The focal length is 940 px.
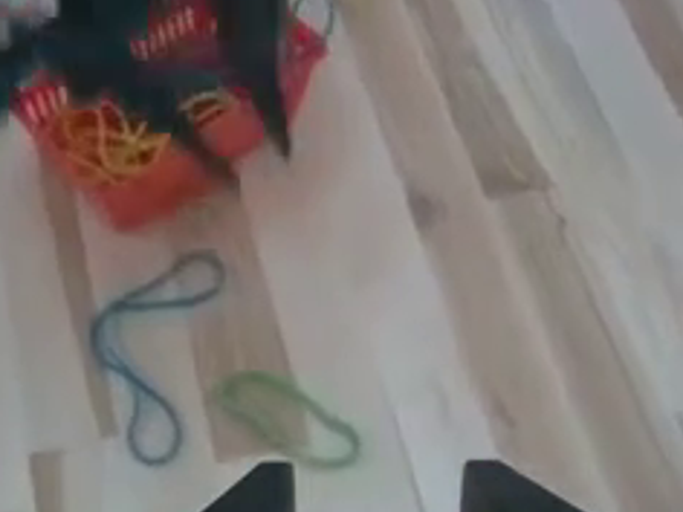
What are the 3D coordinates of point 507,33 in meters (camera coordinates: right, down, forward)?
(0.102, -0.136, 0.600)

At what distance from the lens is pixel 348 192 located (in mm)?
531

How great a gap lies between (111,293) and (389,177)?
168mm

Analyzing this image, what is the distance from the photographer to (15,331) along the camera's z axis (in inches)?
18.60

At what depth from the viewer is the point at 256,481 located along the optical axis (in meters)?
0.096

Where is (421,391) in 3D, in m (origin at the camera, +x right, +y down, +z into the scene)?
(0.039, 0.069, 0.471)

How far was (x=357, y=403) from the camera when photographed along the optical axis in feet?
1.526

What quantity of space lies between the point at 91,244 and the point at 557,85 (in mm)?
291

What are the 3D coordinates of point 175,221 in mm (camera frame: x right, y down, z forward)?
(-92, -18, 514)

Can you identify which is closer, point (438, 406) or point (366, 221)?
point (438, 406)

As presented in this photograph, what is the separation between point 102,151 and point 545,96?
26.1cm

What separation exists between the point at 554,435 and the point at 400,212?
14.8 cm

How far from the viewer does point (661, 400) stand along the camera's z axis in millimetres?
477

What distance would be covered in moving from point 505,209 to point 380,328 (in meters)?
0.104

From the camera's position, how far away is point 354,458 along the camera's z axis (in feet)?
1.475

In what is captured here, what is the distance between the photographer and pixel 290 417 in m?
0.458

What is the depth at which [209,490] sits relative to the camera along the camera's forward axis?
437mm

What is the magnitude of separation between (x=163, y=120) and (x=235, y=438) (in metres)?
0.165

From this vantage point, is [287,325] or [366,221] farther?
[366,221]

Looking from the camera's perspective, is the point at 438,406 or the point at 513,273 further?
the point at 513,273

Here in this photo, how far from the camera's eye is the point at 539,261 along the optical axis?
0.515 meters
